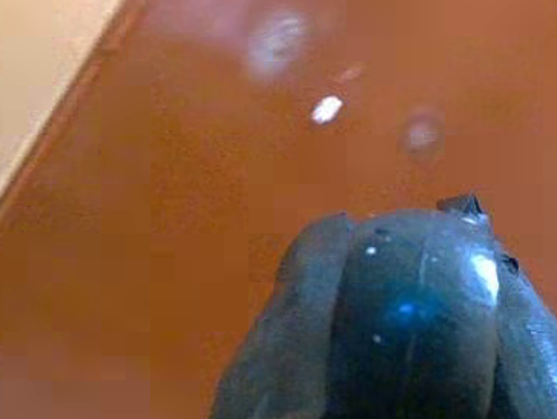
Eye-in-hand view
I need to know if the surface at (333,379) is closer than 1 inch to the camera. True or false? False.
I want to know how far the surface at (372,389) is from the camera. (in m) Maybe 0.058 metres.
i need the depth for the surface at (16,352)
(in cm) 97.3 centimetres or so.
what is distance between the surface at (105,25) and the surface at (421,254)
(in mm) They're about 967 millimetres apart.
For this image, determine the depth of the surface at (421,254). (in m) Roughly 0.061 metres from the viewpoint.
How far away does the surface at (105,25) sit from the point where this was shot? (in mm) Somewhere near 949 millimetres.
